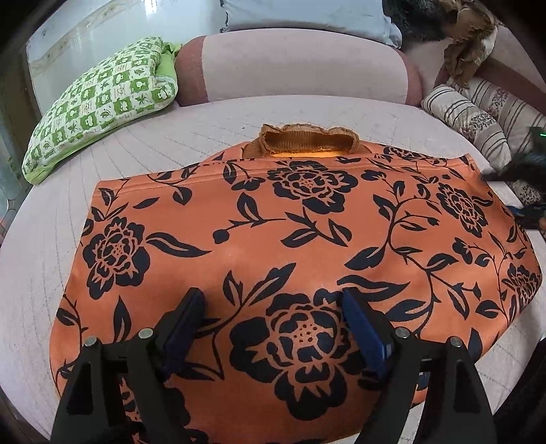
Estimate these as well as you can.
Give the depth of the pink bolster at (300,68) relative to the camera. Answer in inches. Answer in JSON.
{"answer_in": 16.9}
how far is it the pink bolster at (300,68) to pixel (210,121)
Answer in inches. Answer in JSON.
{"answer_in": 12.4}
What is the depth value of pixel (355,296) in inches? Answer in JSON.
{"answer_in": 3.9}
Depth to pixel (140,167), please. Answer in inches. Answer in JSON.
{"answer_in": 9.8}
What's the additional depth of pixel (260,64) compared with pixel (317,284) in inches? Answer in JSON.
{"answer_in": 11.8}
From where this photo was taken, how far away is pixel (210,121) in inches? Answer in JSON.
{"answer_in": 13.3}
